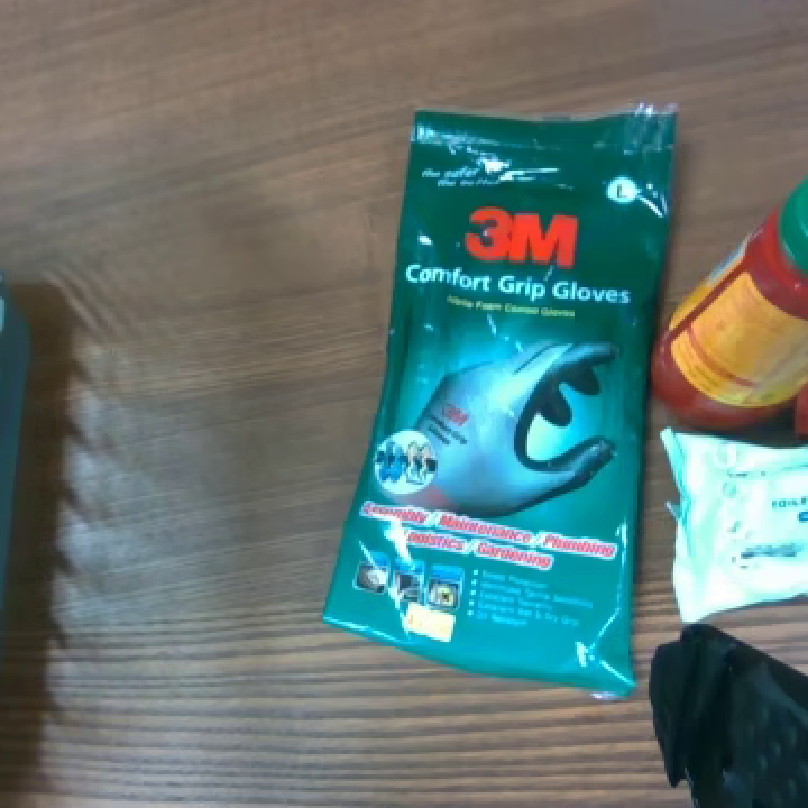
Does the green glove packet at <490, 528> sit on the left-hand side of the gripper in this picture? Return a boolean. false
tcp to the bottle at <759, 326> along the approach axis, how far Close to 17.6 cm.
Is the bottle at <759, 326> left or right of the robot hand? Right for the bottle at <759, 326>.
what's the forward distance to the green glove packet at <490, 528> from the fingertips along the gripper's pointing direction 20.7 cm from the fingertips.
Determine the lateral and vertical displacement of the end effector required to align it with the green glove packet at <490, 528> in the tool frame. The gripper should go 7.6 cm to the right and 12.7 cm down.
